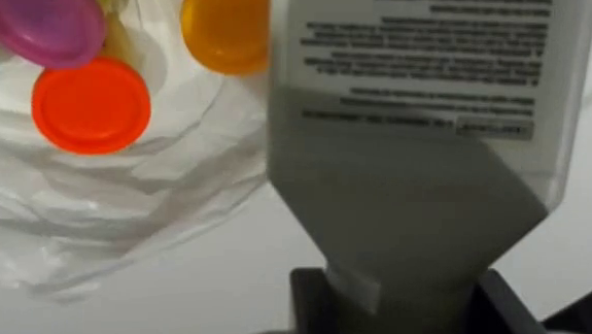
- Guess how far the pink-lidded tub near <46, 5> is from the lens. Report lengths in mm. Digits only.
= 284
- Which is farther away in this picture, the flat white bottle near <422, 25> or the orange-lidded tub near <93, 106>?
= orange-lidded tub
- camera to pixel <385, 267> distance pls
Report lengths in mm. Digits only.
= 145
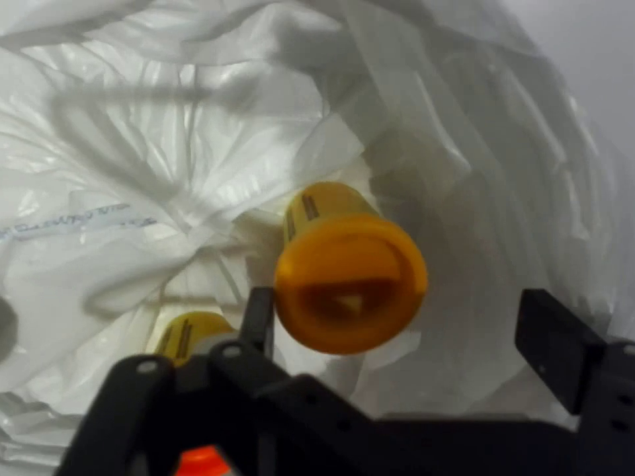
- Guess how far the orange-lidded cup near <351, 285> is from the lens. Report lengths in mm. Digits only.
= 156
- camera to pixel <380, 110> distance pls
Report lengths in mm. Digits only.
= 174
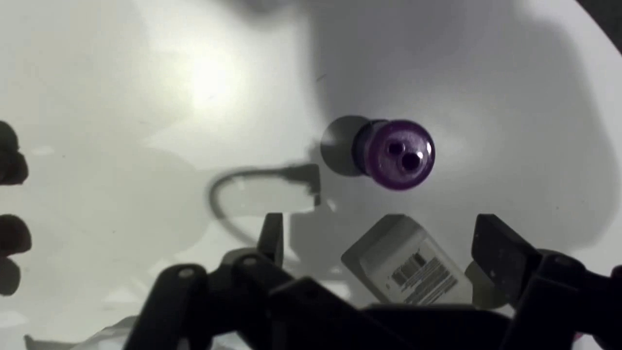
- Guess how far the purple cup near <401, 158> is from the lens. Report lengths in mm. Digits only.
= 231
- camera to the white bottle near <406, 274> distance pls
Report lengths in mm. Digits only.
= 269
